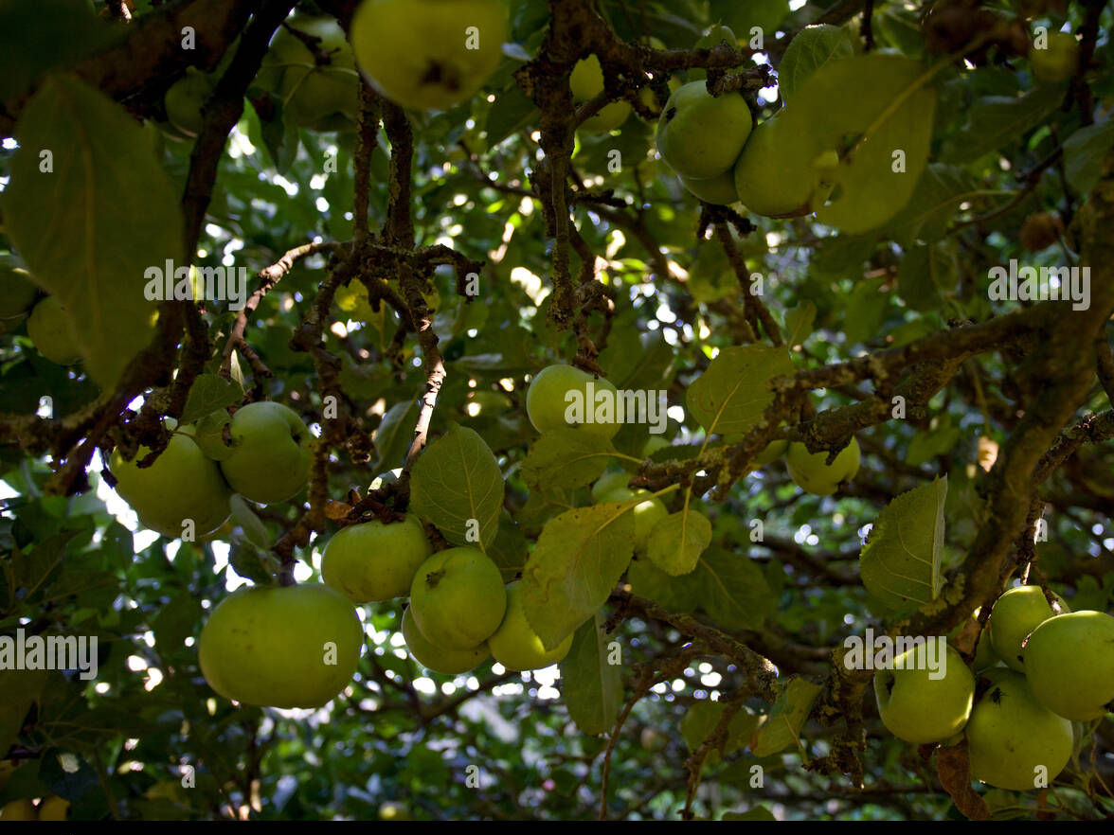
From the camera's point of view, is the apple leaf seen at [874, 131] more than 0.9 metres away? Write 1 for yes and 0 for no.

0

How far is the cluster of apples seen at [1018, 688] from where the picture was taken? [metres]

about 0.525 metres

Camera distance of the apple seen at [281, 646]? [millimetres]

about 477 millimetres

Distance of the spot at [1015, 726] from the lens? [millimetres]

about 512 millimetres

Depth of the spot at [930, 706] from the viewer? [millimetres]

about 495 millimetres

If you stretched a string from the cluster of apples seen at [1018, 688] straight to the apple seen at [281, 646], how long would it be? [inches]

about 13.8 inches

